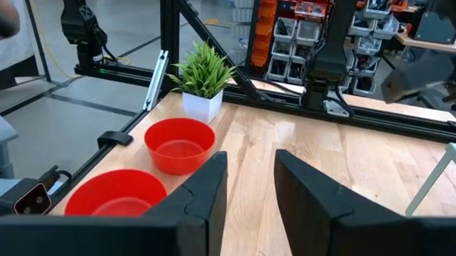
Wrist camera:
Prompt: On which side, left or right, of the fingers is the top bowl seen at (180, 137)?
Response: Left.

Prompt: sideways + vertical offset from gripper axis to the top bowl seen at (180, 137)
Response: Left by 9.0 cm, down by 16.9 cm.

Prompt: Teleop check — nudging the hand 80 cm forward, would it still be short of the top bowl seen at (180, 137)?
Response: No.

